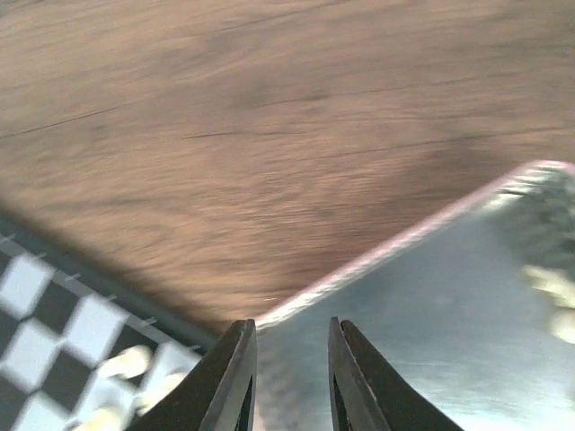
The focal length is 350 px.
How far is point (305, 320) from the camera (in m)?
0.198
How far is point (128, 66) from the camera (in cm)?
27.8
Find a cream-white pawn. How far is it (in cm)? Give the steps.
Location: (130, 364)
Edges: (121, 353), (133, 377)
Size in the image = √((133 - 121)² + (377 - 353)²) = 27 px
Physical size ≈ 1.5 cm
Depth = focal length · physical size / size in the image = 350 · 1.5 / 27 = 19.4 cm
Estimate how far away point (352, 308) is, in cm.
19.4
